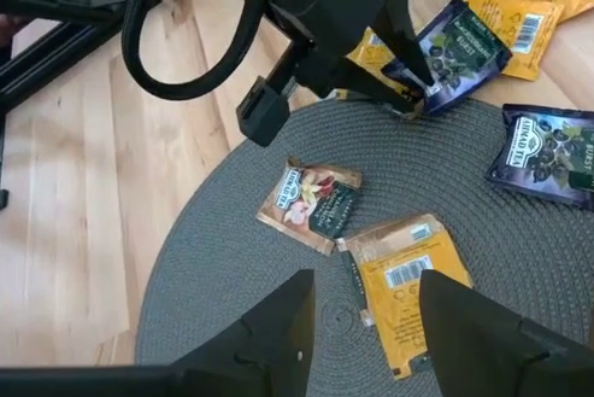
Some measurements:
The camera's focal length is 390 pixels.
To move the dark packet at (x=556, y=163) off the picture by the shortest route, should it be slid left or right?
right

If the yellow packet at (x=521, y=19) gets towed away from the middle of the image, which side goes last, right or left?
left

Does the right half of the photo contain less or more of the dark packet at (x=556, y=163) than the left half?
more

